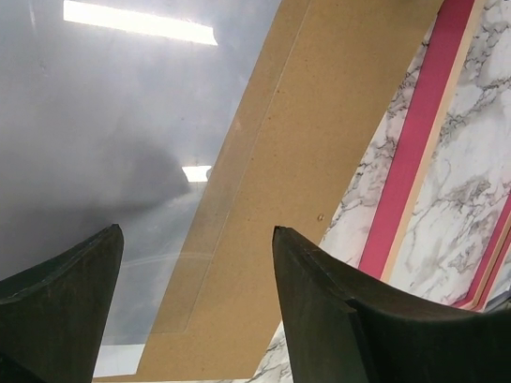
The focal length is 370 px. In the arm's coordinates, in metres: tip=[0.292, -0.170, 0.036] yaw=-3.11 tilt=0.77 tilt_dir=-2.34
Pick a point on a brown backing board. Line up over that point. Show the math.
Brown backing board: at (352, 22)
Spot straight below the gripper: (171, 218)
Gap right in the image: about 0.111 m
Gap up in the image: about 0.085 m
Image right, in the arm's axes = (cos(yaw), sin(yaw)) = (cos(-3.11), sin(-3.11)) = (-1.000, -0.032)
Image up, in the arm's axes = (-sin(yaw), cos(yaw)) = (0.032, -1.000)
Move = gap right * image right + gap up * image up = 0.111 * (-1.000, -0.032) + 0.085 * (0.032, -1.000) = (-0.108, -0.089) m
New position = tip + move = (0.292, -0.170) + (-0.108, -0.089) = (0.184, -0.259) m
Distance to move = sqrt((-0.108)^2 + (-0.089)^2) = 0.140 m
Lined up before moving (within 0.02 m)? 0.140 >= 0.02, so no
